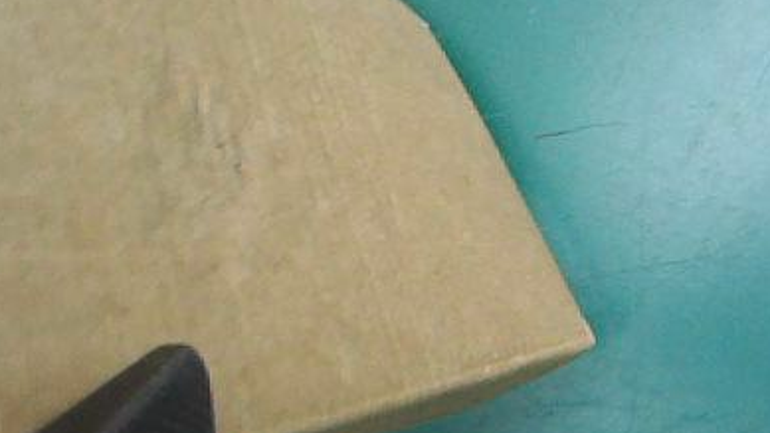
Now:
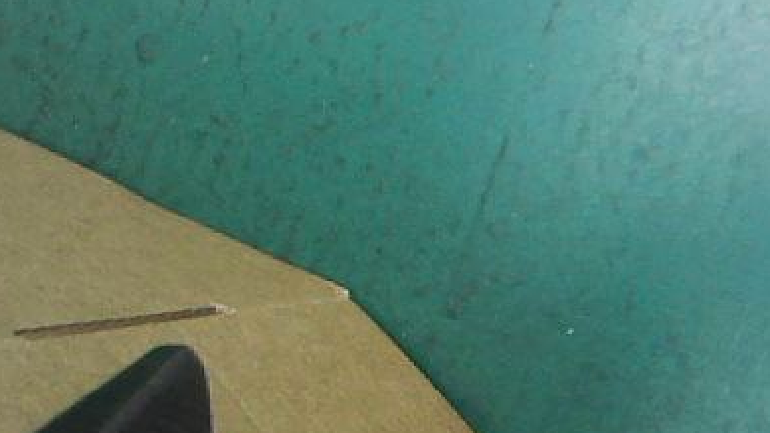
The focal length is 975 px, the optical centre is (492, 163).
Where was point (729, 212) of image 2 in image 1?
out of view
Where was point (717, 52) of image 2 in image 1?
out of view
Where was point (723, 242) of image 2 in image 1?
out of view
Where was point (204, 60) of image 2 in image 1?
out of view
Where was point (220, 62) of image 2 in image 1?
out of view
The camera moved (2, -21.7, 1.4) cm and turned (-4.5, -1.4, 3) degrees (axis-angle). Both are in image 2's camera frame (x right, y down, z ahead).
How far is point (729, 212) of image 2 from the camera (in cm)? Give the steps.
Match in image 1: out of view, so can't triangulate
Estimated depth ≈ 24.2 cm
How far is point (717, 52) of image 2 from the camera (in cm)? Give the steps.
Match in image 1: out of view, so can't triangulate
Estimated depth ≈ 24.2 cm
